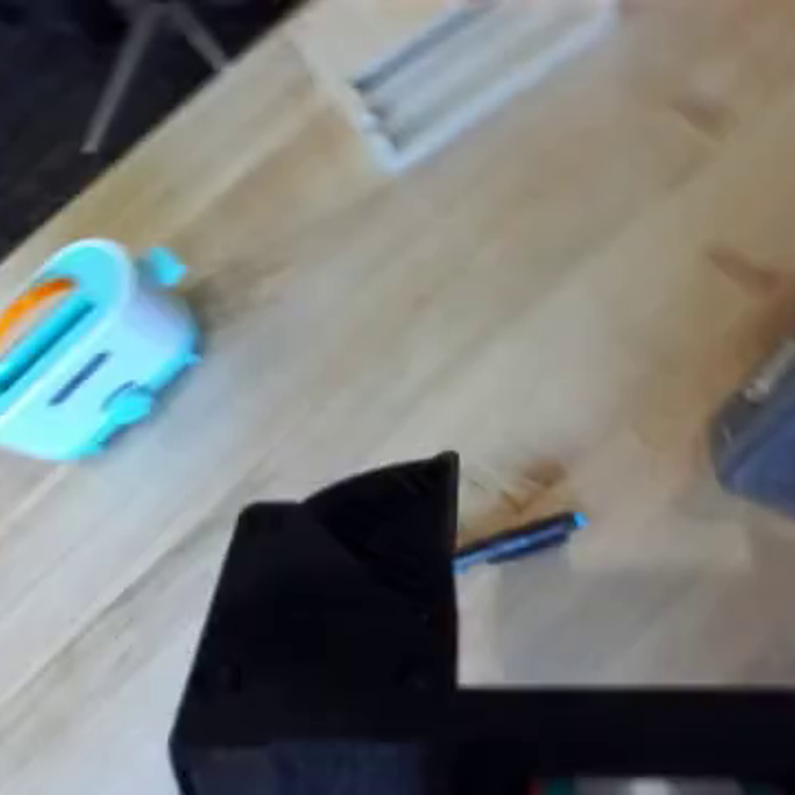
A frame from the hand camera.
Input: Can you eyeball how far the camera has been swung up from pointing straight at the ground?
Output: 23 degrees
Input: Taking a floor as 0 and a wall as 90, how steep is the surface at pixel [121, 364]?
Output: 78 degrees
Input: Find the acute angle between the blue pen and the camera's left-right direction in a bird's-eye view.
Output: 16 degrees
